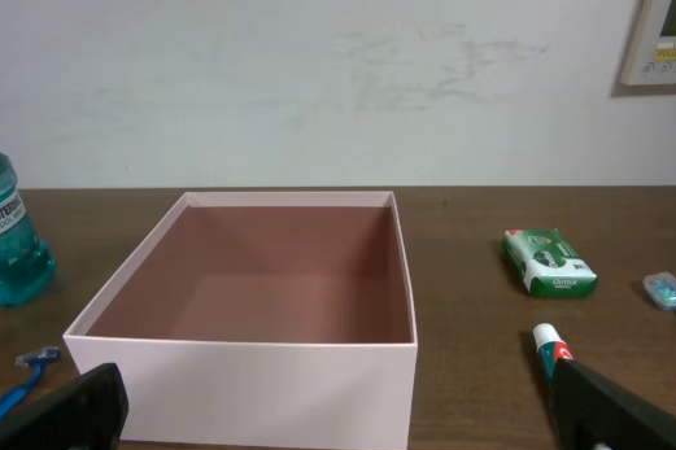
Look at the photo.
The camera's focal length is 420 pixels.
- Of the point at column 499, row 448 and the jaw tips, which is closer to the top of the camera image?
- the jaw tips
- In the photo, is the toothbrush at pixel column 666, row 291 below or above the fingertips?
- above
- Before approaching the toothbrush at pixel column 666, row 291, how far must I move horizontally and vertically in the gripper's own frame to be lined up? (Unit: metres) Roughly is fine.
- right by 0.30 metres; down by 0.13 metres
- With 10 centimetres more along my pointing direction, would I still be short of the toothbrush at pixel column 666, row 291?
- yes
